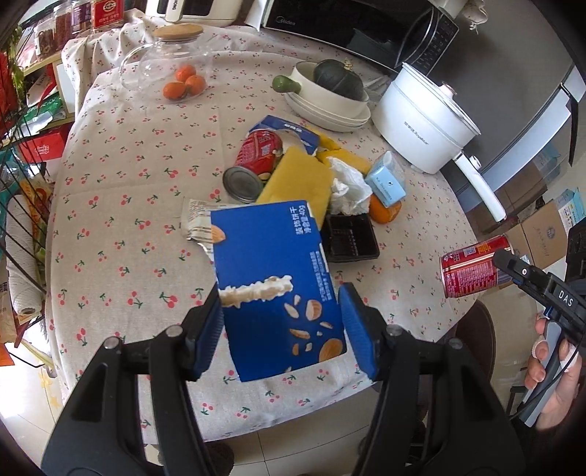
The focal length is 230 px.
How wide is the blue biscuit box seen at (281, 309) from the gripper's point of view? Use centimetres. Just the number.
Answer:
5.6
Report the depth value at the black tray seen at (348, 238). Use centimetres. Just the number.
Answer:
27.8
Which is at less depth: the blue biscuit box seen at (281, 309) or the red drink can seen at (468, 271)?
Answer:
blue biscuit box
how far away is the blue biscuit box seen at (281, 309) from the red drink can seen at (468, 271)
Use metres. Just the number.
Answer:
0.195
